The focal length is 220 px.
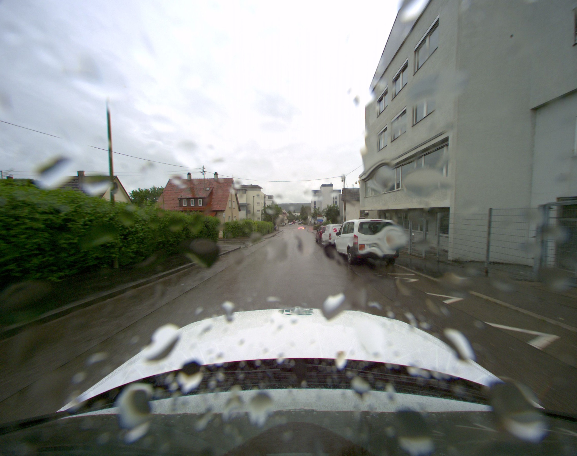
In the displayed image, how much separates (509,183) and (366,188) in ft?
51.5

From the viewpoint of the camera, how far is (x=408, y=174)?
67.9ft

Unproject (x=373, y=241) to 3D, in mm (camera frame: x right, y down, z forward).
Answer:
(3182, 593, 8517)

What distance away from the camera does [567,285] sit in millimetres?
5284

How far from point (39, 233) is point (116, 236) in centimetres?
216

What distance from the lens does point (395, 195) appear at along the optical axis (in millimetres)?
17548

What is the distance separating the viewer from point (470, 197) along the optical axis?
10354 mm

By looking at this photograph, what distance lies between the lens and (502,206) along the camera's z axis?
33.0ft

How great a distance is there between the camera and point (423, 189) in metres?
13.7

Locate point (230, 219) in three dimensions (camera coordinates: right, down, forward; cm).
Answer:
(-997, -115, 3491)

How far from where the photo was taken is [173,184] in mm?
34839

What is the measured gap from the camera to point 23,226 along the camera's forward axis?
4.71m

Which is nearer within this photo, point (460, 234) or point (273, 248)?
point (460, 234)

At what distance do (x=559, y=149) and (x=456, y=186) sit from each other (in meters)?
3.47

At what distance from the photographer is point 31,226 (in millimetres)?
4786

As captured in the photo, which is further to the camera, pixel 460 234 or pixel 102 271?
pixel 460 234

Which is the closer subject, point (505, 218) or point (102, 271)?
point (102, 271)

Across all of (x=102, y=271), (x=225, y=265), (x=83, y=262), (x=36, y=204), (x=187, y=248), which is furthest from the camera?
(x=187, y=248)

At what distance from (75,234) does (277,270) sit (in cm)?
582

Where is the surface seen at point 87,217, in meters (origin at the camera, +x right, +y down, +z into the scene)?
(-5.80, -0.25, 6.10)

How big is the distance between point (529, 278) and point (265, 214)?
74.2m

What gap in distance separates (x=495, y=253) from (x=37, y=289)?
53.9ft

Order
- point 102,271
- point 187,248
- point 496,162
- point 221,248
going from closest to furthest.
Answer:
1. point 102,271
2. point 496,162
3. point 187,248
4. point 221,248
